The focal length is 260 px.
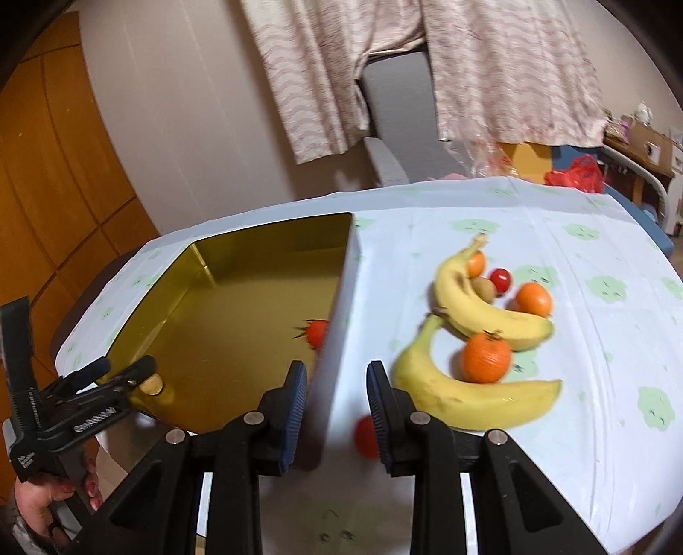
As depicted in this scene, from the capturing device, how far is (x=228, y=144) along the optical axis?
1.097 m

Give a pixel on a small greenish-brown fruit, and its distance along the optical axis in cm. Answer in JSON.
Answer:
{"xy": [485, 287], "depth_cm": 20.8}

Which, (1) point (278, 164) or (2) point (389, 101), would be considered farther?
(1) point (278, 164)

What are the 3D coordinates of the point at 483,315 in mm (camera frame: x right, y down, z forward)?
(118, 13, 186)

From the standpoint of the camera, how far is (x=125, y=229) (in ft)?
3.832

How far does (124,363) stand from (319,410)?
277 mm

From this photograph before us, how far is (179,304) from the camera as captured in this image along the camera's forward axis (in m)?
0.352

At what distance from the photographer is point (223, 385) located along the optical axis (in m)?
0.227

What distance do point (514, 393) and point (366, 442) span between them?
0.321 feet

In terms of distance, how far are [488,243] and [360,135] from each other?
0.883 metres

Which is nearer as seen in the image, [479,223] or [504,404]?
[504,404]

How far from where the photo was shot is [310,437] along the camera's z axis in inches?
6.24

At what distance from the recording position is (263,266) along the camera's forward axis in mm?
362

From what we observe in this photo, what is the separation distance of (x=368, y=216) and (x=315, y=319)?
21.2cm

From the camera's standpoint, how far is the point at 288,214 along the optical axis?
0.487 m

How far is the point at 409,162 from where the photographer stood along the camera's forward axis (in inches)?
33.73

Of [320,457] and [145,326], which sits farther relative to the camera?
[145,326]

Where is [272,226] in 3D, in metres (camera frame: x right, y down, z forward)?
(-0.087, -0.099, 0.344)
